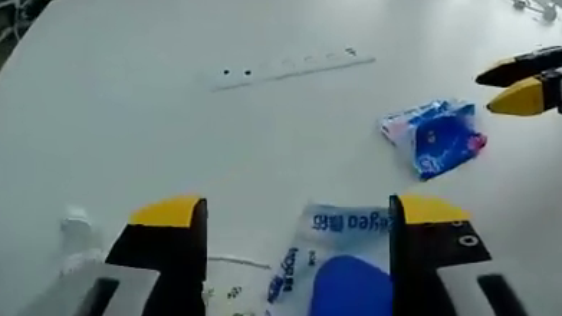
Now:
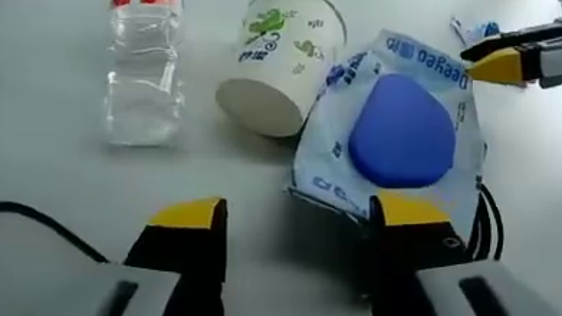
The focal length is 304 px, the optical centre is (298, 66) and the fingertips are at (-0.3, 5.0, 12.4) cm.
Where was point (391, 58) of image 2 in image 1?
[323, 238]
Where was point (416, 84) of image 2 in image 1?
[354, 258]
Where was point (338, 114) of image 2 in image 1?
out of view
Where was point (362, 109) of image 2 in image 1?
[309, 314]
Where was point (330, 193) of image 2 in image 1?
out of view
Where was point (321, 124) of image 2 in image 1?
out of view
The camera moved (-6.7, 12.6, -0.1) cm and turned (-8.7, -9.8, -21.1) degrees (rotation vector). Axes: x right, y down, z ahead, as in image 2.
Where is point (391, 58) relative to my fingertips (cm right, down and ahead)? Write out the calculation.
In image 1: (323, 238)
Lens distortion: too large to triangulate
Depth by eye ≈ 25.8 cm
Right of the camera ≈ 8.2 cm
Down from the camera ≈ -0.8 cm
Offset = (right, down, depth) - fingertips = (8.2, -0.8, 25.8) - (-0.3, 5.0, 12.4) = (8.5, -5.8, 13.4) cm
Between the fingers? no
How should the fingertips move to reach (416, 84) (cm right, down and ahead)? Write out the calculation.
In image 1: (354, 258)
Lens distortion: too large to triangulate
Depth by eye ≈ 23.3 cm
Right of the camera ≈ 9.5 cm
Down from the camera ≈ 1.4 cm
Offset = (right, down, depth) - fingertips = (9.5, 1.4, 23.3) - (-0.3, 5.0, 12.4) = (9.8, -3.6, 10.9) cm
Between the fingers? no
